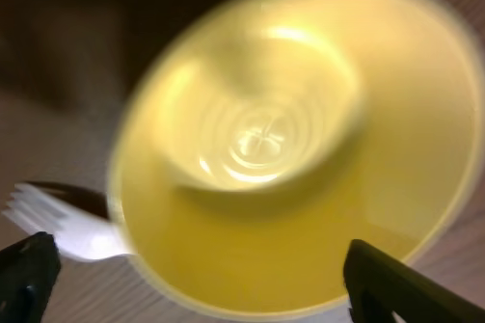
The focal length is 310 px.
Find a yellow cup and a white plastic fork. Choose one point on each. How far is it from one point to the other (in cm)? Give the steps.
Yellow cup: at (239, 250), depth ≈ 13.9 cm
White plastic fork: at (87, 237), depth ≈ 14.3 cm
Gap across the image ≈ 6.9 cm
Depth gap = 14.3 − 13.9 = 0.4 cm
Straight-line distance = √(gap across the image² + depth gap²) = √(6.9² + 0.4²) = 6.9 cm
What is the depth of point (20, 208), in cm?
14.0
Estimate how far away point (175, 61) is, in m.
0.120
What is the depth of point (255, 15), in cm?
11.3
